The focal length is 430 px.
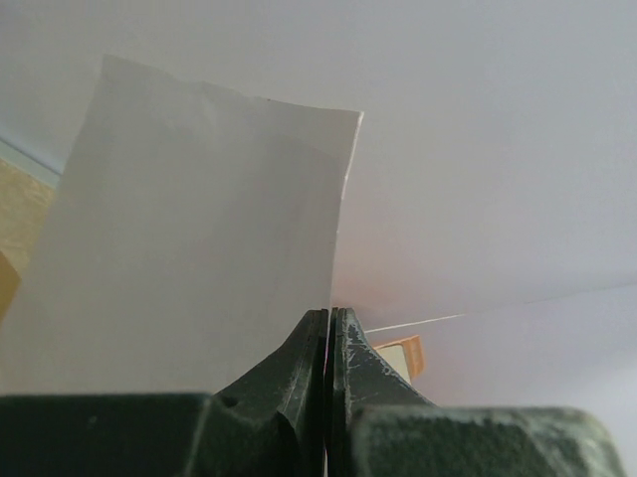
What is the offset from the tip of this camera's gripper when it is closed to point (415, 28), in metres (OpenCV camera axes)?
(0.088, -0.228, 0.255)

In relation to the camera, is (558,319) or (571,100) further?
(558,319)

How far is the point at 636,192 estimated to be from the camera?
60.6 centimetres

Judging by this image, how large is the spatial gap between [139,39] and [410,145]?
1.049 ft

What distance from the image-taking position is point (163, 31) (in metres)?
0.420

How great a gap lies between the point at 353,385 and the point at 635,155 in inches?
25.02

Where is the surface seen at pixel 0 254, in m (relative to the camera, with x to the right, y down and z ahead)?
(-0.354, 0.018, 0.505)

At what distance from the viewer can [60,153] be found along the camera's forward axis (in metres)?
0.571

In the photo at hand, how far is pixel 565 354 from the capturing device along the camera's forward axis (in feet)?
2.910

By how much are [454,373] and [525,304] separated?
23.6 centimetres

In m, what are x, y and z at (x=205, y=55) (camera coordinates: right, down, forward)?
(-0.112, -0.184, 0.440)

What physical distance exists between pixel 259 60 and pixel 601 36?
1.123 ft

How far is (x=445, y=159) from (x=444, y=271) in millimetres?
337

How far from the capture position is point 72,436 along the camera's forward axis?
0.033 m

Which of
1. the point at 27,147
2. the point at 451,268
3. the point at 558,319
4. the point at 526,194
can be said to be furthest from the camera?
the point at 558,319

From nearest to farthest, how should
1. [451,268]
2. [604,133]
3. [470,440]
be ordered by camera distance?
[470,440]
[604,133]
[451,268]

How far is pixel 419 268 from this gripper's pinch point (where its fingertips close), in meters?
0.708

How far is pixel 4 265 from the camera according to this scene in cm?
50.6

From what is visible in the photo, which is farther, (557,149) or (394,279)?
(394,279)

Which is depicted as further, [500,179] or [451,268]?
[451,268]

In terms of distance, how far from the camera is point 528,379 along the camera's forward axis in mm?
906

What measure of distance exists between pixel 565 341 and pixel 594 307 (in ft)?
0.328

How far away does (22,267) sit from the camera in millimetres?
523

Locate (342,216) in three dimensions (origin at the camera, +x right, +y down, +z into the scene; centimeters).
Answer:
(4.0, -3.5, 67.8)

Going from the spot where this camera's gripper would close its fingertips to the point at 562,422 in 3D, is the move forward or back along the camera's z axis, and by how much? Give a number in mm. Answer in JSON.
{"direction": "back", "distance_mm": 118}

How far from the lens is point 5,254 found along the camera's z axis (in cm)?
51.0

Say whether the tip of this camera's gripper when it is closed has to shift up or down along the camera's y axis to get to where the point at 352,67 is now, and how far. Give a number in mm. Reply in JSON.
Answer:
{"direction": "up", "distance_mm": 205}
